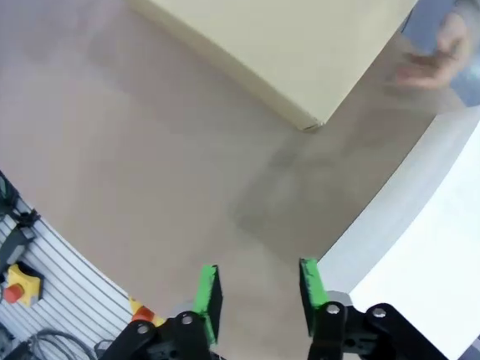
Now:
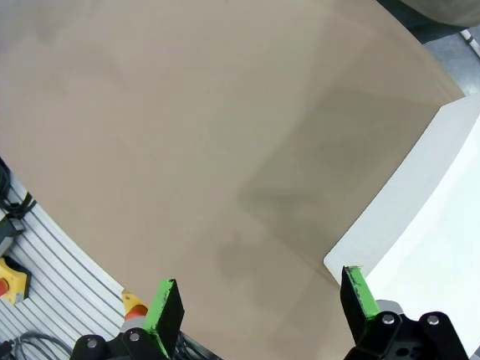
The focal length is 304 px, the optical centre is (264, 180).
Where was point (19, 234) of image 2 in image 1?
[30, 242]
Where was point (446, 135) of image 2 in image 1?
[437, 151]
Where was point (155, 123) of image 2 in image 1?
[146, 143]
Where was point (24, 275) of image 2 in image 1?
[37, 279]
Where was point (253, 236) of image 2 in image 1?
[245, 248]
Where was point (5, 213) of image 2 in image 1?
[16, 222]
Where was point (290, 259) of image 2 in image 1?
[281, 269]
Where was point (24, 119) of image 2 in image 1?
[24, 140]
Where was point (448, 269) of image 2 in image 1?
[436, 279]
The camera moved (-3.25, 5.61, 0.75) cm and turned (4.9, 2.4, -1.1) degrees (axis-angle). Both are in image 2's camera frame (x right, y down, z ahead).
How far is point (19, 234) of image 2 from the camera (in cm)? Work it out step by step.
Match in image 1: (30, 242)
Lens distortion: too large to triangulate
Estimated depth ≈ 49.4 cm
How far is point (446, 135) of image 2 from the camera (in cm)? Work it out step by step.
Match in image 1: (437, 151)
Lens distortion: too large to triangulate
Estimated depth ≈ 34.6 cm
